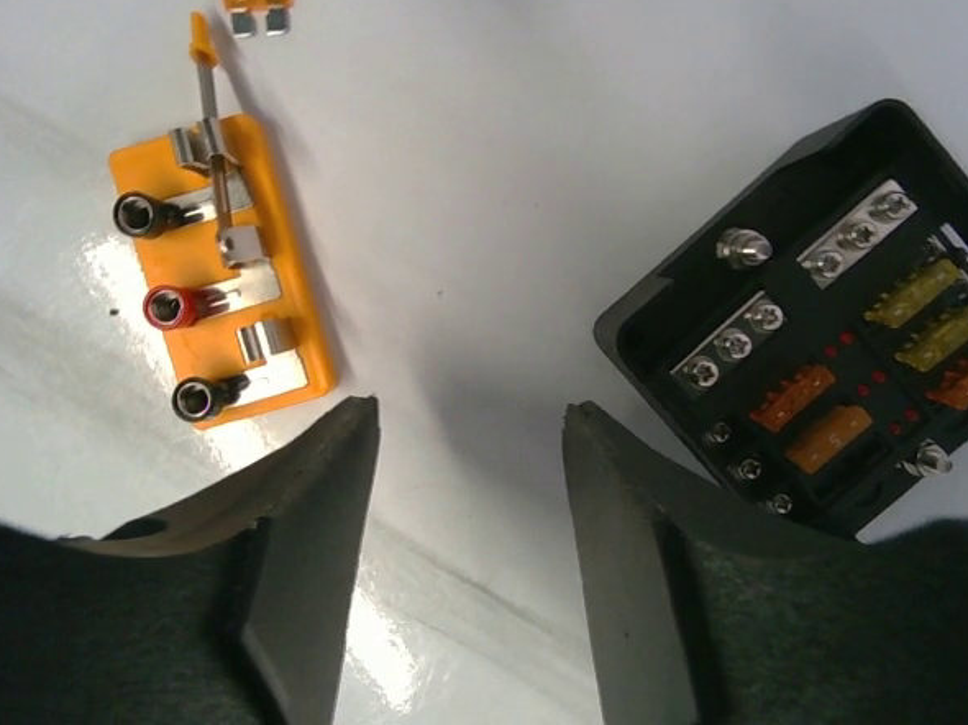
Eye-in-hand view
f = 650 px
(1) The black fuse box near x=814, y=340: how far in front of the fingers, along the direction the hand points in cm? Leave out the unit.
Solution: 1.6
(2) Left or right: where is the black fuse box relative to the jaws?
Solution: right
